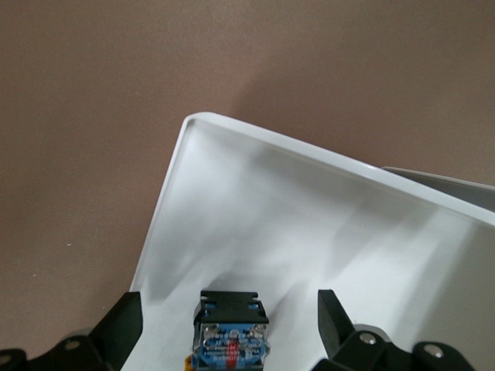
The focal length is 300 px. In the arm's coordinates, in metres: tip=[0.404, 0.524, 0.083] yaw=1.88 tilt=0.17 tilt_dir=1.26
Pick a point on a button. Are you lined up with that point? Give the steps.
Button: at (233, 333)
Going straight down, the gripper lands at: (229, 295)
Offset right in the image: about -0.001 m
Offset up in the image: about -0.002 m
Image right, in the arm's axes = (cos(yaw), sin(yaw)) = (cos(1.88), sin(1.88)) = (-0.304, 0.953)
Image up, in the arm's axes = (-sin(yaw), cos(yaw)) = (-0.953, -0.304)
Move = offset right * image right + offset up * image up = -0.001 * (-0.304, 0.953) + (-0.002) * (-0.953, -0.304) = (0.002, 0.000) m
Goal = tip + move = (0.404, 0.524) + (0.002, 0.000) = (0.406, 0.524) m
Distance to move = sqrt(0.002^2 + 0.000^2) = 0.002 m
Lined up (within 0.02 m)? 0.002 < 0.02, so yes
